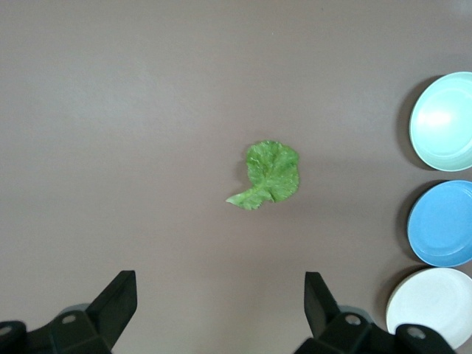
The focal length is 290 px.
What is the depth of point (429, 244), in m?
0.637
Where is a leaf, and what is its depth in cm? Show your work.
Pixel: (271, 160)
Edges: (255, 209), (283, 145)
Size in the image = √((283 - 255)² + (209 - 145)²) = 70 px
Real size ≈ 14.5 cm
Distance = focal length × real size / size in the image = 290 × 14.5 / 70 = 60.1 cm
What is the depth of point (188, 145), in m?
0.575
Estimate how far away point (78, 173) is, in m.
0.571
